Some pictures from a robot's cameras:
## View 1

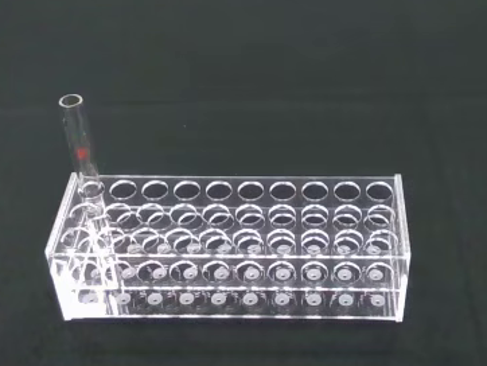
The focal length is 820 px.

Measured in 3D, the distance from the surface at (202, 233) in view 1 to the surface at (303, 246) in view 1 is 8 cm.
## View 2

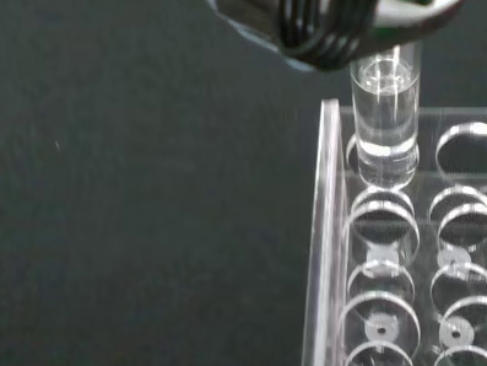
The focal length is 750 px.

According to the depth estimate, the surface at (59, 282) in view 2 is 28 cm from the camera.
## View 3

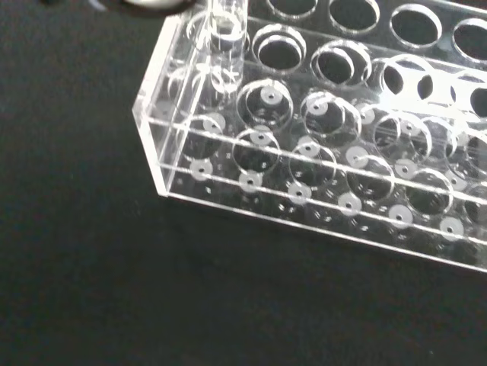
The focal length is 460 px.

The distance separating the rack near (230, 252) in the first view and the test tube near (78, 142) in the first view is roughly 14 cm.
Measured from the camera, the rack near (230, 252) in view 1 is 63 cm away.
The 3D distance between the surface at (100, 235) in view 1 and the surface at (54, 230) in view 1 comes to 5 cm.
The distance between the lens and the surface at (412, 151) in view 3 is 24 cm.
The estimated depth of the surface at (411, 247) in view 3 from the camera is 22 cm.
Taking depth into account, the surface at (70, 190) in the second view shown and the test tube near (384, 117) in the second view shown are 15 cm apart.
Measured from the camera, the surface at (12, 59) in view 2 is 34 cm away.
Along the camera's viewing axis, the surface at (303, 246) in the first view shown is 62 cm out.
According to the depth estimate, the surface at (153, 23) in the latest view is 26 cm from the camera.
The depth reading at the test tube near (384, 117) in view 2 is 19 cm.
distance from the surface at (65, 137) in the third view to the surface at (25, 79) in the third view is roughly 4 cm
